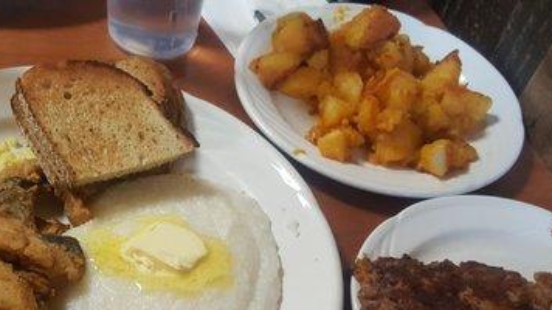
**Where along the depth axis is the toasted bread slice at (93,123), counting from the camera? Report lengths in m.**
0.538 m

